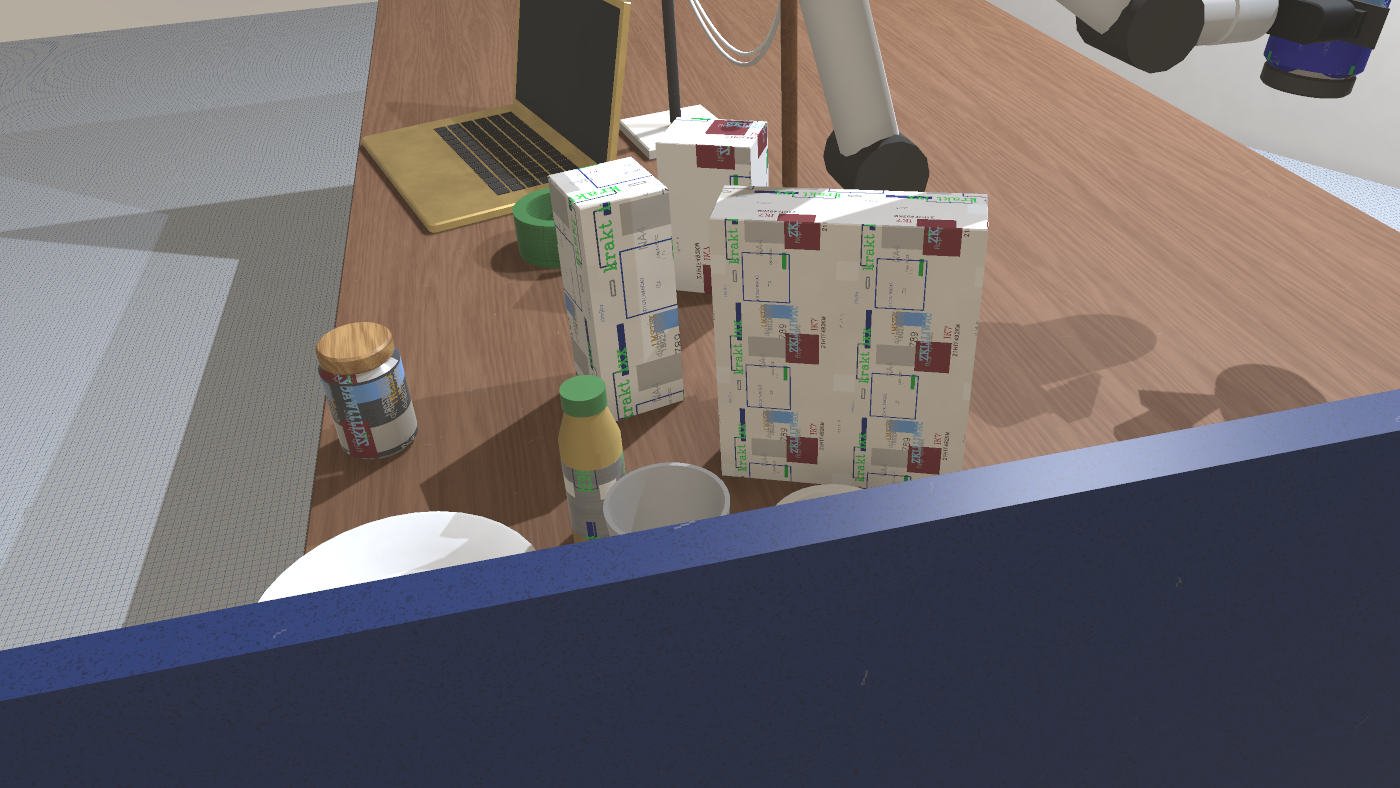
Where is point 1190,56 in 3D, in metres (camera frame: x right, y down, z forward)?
(1.391, -0.957, 2.998)

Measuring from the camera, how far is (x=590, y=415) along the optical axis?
0.679m

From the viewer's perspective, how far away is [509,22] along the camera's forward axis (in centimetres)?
190.0

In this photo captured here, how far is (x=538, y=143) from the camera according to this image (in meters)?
1.364

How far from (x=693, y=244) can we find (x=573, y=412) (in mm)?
377

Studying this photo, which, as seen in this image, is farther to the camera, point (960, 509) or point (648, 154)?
point (648, 154)

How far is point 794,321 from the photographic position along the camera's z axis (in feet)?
2.344

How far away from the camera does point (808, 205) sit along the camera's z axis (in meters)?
0.692

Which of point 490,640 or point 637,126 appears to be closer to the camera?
point 490,640

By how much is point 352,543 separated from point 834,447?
0.348m

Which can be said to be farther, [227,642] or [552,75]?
[552,75]

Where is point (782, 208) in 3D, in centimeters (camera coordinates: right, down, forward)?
(5.4, -12.1, 69.0)

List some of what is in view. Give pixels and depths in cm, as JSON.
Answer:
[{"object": "jar", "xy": [366, 390], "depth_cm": 80.4}, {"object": "bottle", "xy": [588, 454], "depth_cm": 68.9}]

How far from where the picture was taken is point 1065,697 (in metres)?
0.390

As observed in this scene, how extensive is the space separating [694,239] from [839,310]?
0.335 meters

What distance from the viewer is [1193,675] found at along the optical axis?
15.75 inches

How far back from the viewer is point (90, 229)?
2.925m

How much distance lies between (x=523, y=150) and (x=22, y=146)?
9.867 ft
